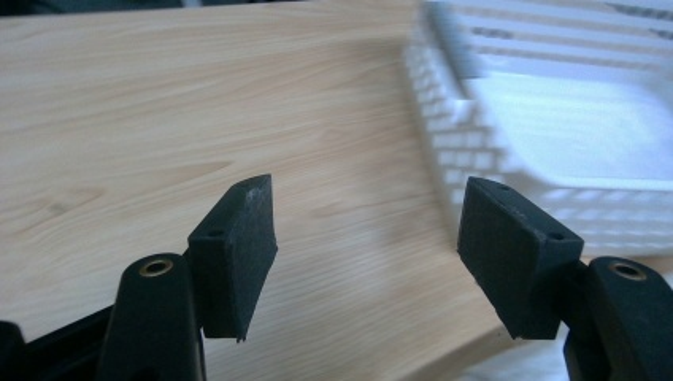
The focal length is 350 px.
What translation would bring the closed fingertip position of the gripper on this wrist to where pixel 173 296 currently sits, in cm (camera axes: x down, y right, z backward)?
(1.1, -3.9, 5.2)

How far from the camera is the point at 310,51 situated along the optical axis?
302mm

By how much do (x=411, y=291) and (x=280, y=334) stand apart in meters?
0.07

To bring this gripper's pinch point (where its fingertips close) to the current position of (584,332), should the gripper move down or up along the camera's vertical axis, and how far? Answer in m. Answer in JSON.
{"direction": "down", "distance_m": 0.020}

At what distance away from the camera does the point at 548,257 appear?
0.07 metres

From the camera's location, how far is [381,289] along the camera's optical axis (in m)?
0.18

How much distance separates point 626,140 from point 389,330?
0.28 metres

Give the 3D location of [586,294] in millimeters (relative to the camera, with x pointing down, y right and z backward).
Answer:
(20, 48, -66)

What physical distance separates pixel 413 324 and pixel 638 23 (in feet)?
1.09

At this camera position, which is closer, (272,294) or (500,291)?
(500,291)

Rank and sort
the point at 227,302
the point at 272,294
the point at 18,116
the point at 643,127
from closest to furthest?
the point at 227,302 → the point at 272,294 → the point at 18,116 → the point at 643,127

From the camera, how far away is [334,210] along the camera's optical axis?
0.681 feet

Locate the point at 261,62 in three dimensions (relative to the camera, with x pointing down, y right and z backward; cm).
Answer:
(-10.6, -6.2, -28.4)

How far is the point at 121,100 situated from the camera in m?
0.24

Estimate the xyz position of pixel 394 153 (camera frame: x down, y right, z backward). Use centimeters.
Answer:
(-2.7, 4.1, -24.4)

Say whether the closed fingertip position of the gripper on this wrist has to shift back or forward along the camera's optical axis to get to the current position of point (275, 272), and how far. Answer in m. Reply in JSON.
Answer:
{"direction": "forward", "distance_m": 0.066}

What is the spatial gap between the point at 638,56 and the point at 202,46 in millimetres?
397

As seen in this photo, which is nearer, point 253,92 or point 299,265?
point 299,265

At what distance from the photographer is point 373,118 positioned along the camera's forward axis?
262mm

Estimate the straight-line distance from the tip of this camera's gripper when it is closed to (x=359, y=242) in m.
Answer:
0.09

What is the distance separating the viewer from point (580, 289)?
68 mm

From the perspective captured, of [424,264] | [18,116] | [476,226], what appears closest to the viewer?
[476,226]

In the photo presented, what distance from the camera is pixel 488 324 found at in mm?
178

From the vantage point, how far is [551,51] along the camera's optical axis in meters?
0.31

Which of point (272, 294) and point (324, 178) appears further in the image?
point (324, 178)

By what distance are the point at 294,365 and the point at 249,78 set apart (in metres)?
0.21

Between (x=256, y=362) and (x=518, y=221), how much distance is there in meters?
0.13
